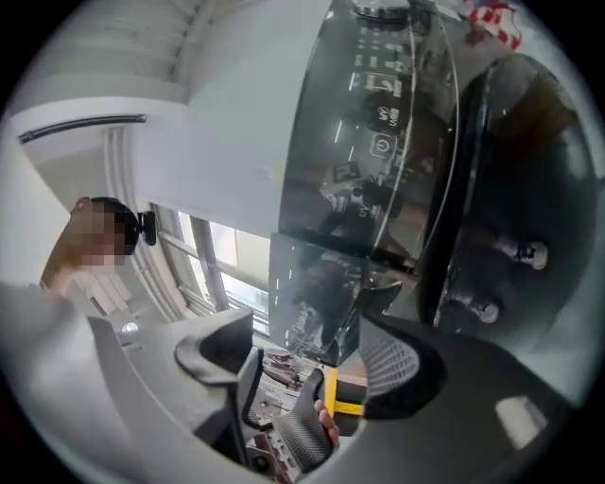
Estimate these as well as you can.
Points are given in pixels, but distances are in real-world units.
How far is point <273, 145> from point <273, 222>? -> Around 55.4 cm
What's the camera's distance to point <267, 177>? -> Around 92.3 cm
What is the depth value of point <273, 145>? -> Around 80.9 cm
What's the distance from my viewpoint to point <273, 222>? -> Around 107.8 cm
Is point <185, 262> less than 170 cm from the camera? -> No
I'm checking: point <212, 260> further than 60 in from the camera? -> Yes
